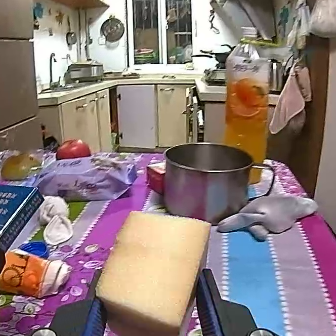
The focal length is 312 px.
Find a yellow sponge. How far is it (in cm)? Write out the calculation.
Position in the image: (154, 269)
Endpoints: (101, 271), (194, 296)
Size in pixels = sqrt((194 - 101)**2 + (296 - 271)**2) = 96 px
True size ~ 3.2 cm
Distance = focal length * true size / size in pixels = 312 * 3.2 / 96 = 10.4 cm
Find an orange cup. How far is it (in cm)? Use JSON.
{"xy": [28, 274], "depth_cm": 30.3}
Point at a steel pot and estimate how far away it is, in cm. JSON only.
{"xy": [207, 178], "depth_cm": 41.5}
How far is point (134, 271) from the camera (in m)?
0.10
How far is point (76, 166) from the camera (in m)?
0.53
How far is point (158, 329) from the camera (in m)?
0.09
